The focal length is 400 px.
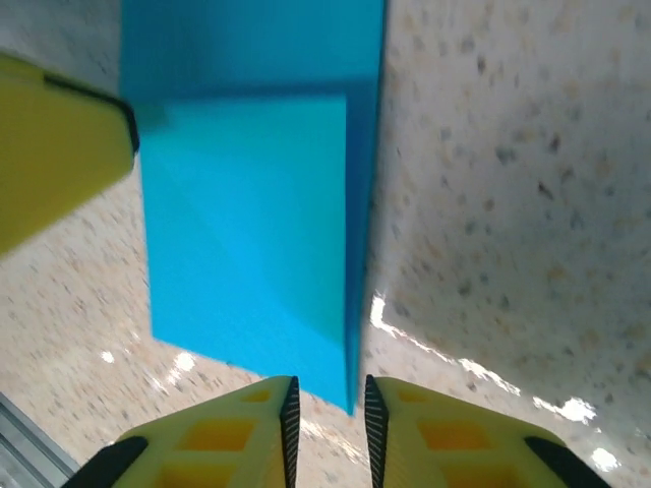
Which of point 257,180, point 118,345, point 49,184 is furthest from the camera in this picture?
point 118,345

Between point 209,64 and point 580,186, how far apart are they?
110mm

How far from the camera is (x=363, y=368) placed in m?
0.123

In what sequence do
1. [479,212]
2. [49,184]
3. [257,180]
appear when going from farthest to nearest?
[257,180], [479,212], [49,184]

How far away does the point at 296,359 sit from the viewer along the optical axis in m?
0.133

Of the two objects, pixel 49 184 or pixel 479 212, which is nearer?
pixel 49 184

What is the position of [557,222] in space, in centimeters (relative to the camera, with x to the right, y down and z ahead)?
(5.2, -0.6, 9.0)

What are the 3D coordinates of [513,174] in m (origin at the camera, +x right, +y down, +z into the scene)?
(0.043, -0.017, 0.092)

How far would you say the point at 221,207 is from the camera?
0.438 feet

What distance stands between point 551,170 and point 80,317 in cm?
20.7

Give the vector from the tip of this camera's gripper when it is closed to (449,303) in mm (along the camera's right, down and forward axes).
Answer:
(31, -20, 13)

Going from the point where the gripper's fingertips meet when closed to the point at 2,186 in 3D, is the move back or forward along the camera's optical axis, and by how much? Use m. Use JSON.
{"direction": "back", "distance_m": 0.025}

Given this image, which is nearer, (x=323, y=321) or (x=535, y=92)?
(x=535, y=92)

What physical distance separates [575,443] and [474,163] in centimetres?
7.4

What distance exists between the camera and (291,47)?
0.111 metres

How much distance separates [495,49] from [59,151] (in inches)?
3.73

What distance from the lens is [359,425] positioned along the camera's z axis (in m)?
0.128

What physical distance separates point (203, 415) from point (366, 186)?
0.223 feet

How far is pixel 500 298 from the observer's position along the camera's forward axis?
9.9cm

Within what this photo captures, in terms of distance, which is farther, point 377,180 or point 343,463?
point 343,463

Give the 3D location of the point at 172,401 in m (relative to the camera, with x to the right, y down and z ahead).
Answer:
(-0.067, 0.067, 0.173)

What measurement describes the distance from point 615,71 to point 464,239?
46 millimetres

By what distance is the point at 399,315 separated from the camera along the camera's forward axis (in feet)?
0.372

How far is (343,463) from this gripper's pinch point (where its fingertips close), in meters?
0.057

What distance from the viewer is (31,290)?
0.693ft

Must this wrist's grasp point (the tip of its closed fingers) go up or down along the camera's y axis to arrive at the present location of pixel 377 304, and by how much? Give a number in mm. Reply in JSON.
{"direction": "up", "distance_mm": 18}

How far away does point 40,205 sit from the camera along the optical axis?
0.075m
